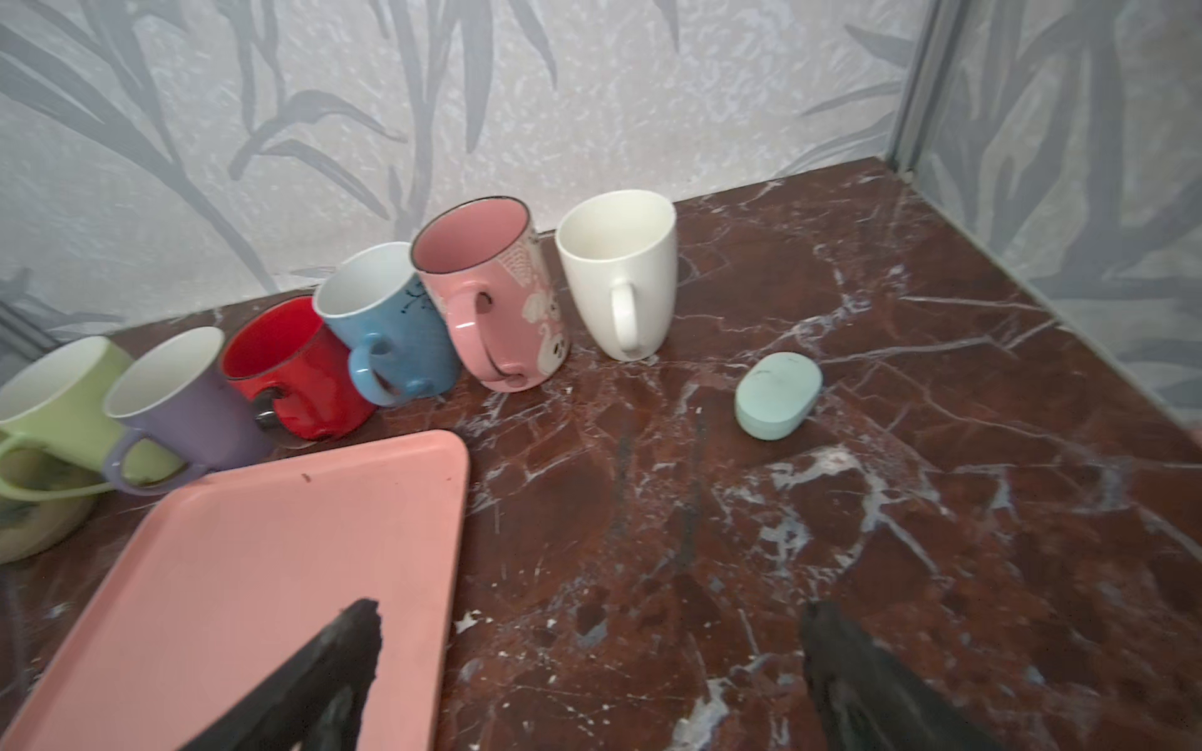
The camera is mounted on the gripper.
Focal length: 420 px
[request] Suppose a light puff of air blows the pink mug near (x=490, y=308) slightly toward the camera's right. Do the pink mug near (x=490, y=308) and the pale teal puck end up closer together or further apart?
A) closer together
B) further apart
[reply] A)
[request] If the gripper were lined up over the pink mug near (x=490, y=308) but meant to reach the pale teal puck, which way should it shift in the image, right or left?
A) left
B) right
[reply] B)
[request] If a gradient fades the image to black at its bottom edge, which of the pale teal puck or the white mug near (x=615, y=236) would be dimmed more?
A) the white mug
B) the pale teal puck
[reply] B)
